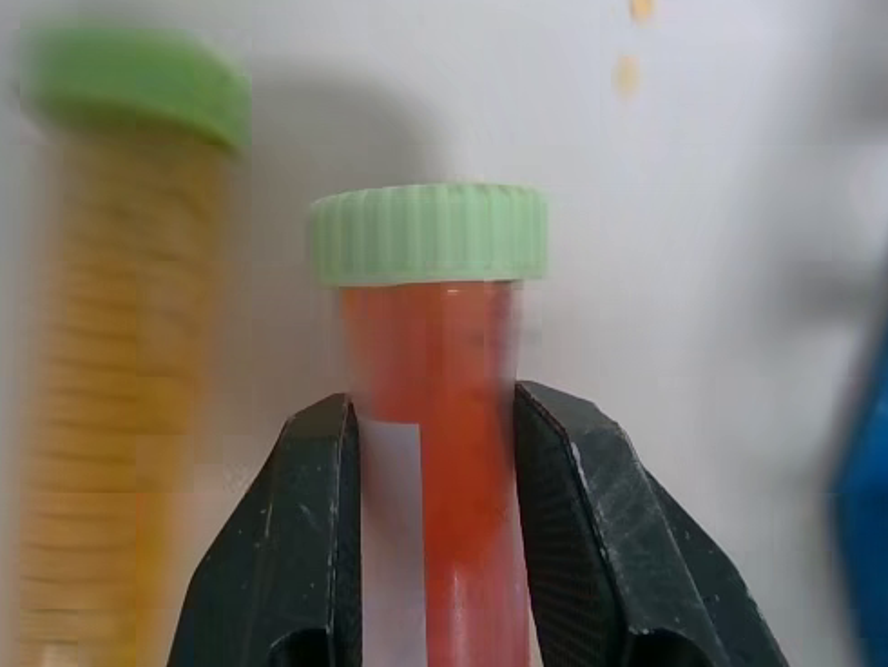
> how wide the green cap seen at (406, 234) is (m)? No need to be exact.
Maybe 0.01 m.
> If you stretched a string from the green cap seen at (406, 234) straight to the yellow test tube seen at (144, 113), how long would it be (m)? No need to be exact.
roughly 0.05 m
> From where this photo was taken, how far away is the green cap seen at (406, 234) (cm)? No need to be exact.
The camera is 9 cm from the green cap seen at (406, 234).
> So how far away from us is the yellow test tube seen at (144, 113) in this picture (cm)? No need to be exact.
Its depth is about 11 cm.
